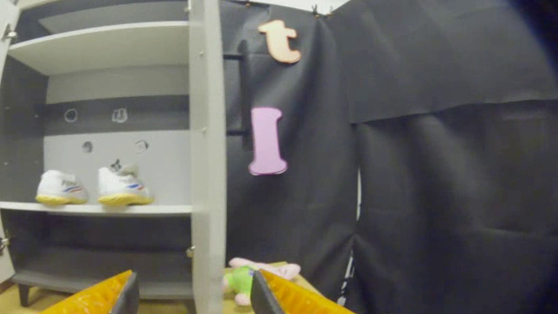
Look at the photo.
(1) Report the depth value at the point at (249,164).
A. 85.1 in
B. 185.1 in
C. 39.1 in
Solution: C
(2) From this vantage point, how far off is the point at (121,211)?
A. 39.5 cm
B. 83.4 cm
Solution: A
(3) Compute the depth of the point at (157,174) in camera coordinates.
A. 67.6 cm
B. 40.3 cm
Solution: A
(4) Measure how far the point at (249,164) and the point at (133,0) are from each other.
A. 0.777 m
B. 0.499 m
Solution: A
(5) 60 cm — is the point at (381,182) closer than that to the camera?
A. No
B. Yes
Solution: A
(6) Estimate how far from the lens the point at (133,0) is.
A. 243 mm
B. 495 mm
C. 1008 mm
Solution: B
